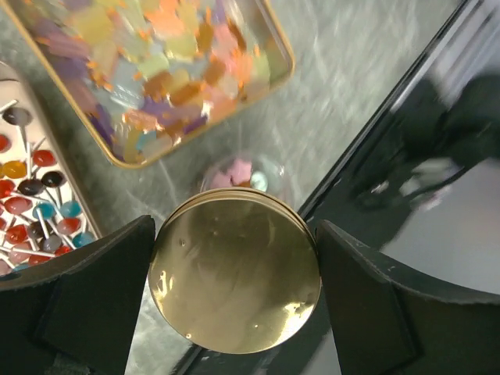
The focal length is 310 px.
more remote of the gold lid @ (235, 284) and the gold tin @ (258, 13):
gold tin
